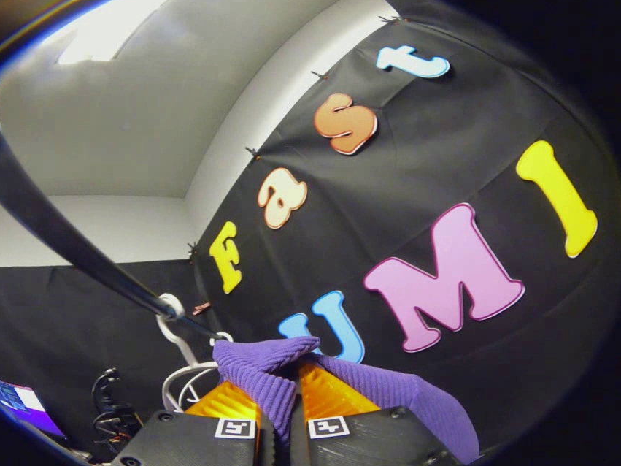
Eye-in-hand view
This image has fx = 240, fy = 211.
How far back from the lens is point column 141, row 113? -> approximately 1.298 m
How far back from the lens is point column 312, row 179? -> approximately 0.752 m
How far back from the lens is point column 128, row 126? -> approximately 1.318 m
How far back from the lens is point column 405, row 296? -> approximately 0.509 m
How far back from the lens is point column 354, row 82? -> approximately 0.660 m
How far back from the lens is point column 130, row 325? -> approximately 0.829 m
